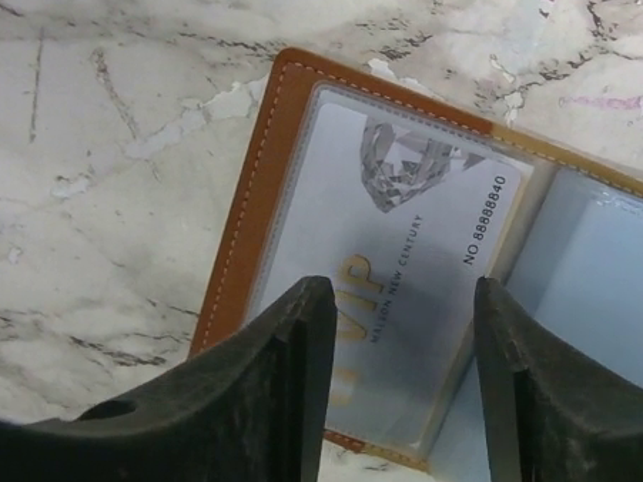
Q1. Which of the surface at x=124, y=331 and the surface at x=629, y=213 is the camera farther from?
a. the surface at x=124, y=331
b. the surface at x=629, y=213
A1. a

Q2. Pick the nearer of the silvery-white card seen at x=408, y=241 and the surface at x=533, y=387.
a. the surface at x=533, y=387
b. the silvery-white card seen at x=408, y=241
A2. a

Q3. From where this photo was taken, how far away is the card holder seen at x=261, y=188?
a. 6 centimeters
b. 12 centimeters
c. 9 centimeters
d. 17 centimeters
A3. d

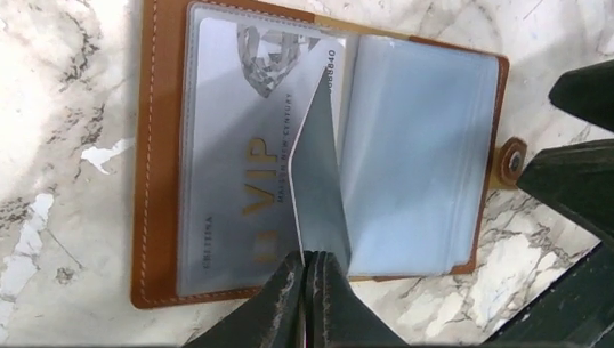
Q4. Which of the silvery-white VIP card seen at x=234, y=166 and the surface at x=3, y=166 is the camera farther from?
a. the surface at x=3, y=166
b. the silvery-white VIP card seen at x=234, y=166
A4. b

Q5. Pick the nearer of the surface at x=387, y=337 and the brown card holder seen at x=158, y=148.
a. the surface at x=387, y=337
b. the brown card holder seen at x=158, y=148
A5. a

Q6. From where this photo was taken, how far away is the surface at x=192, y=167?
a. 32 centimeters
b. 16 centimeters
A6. b

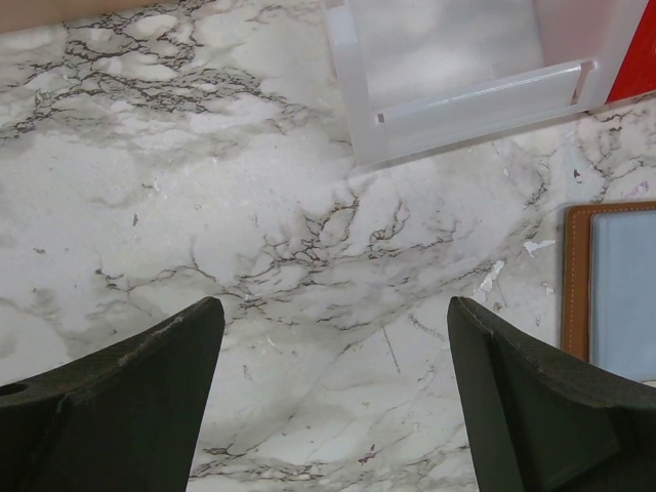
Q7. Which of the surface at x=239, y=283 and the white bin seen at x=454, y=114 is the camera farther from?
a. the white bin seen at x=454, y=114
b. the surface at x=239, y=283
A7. b

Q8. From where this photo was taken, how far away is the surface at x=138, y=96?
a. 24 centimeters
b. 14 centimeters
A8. a

